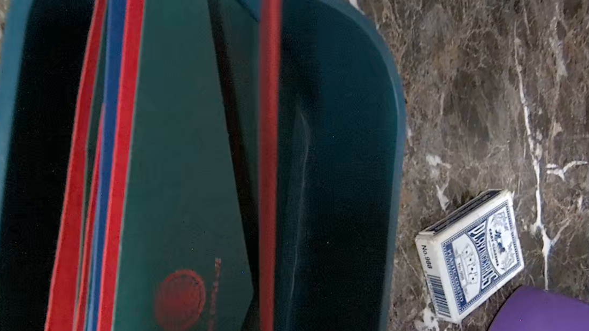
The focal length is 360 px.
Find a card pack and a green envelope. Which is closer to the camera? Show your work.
Card pack: at (469, 255), depth: about 27.1 cm
Green envelope: at (180, 167), depth: about 12.0 cm
Comparison: 12.0 < 27.1
Closer: green envelope
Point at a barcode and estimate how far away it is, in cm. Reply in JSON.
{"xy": [442, 302], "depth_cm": 27.2}
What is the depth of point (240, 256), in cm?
13.9
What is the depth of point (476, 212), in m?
0.273
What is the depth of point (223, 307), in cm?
13.5
